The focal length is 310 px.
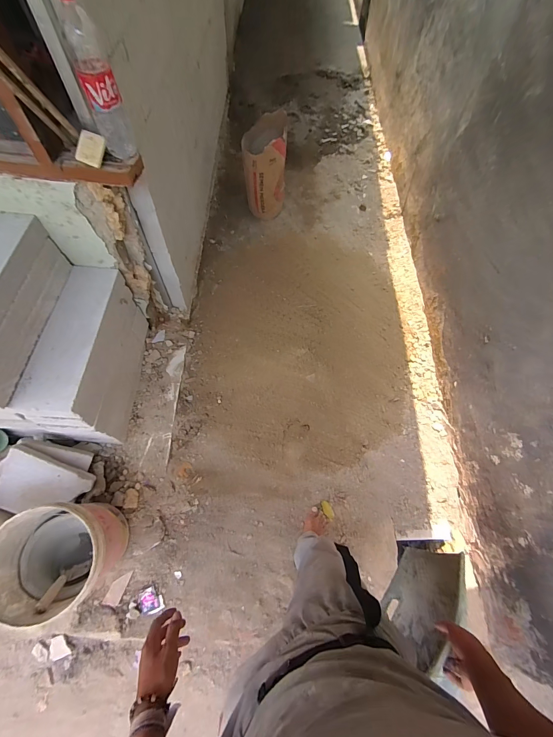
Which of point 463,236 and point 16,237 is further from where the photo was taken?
point 463,236

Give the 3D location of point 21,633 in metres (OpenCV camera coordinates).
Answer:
(-0.896, 0.936, 1.052)

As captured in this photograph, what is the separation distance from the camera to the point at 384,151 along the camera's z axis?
2361 mm

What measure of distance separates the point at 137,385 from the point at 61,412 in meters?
0.48

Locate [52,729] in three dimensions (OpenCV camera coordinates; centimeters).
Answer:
(-74.0, 119.6, 97.2)

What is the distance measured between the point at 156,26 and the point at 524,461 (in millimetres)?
1965

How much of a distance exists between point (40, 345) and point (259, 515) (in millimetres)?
1061

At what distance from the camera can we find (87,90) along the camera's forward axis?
0.80 m

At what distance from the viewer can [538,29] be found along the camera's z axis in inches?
42.21

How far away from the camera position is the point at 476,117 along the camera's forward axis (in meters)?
1.37

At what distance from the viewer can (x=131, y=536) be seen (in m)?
1.18

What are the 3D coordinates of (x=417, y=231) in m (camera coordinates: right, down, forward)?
(0.854, -0.821, 1.910)

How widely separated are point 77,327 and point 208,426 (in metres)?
0.68

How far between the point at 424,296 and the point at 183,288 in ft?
4.39

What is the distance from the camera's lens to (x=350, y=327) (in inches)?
61.00

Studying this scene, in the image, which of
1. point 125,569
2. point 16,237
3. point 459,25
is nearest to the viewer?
point 16,237

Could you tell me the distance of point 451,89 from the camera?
1.57m

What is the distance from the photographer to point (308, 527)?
1.31 meters

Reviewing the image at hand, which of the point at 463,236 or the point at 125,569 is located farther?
the point at 463,236

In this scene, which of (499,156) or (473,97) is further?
(473,97)

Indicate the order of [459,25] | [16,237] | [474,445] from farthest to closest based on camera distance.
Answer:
[459,25]
[474,445]
[16,237]

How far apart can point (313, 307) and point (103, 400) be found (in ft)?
3.11

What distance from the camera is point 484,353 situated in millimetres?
1291
